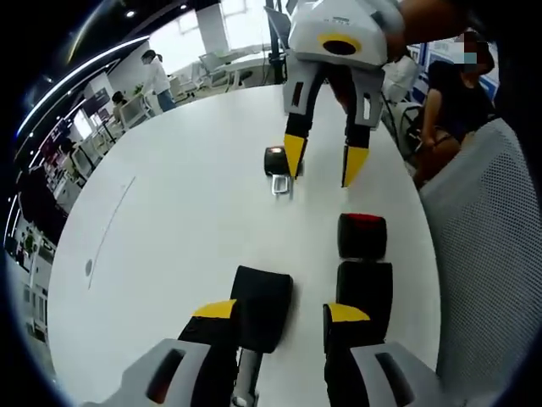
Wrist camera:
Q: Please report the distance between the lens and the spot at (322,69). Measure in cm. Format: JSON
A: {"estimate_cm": 12.7}
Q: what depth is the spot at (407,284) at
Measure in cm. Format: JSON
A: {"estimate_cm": 15.3}
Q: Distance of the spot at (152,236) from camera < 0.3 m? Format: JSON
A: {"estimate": true}
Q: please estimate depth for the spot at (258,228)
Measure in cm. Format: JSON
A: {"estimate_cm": 21.2}
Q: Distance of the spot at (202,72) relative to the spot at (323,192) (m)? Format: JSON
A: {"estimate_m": 3.533}
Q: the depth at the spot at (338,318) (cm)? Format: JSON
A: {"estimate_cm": 8.1}
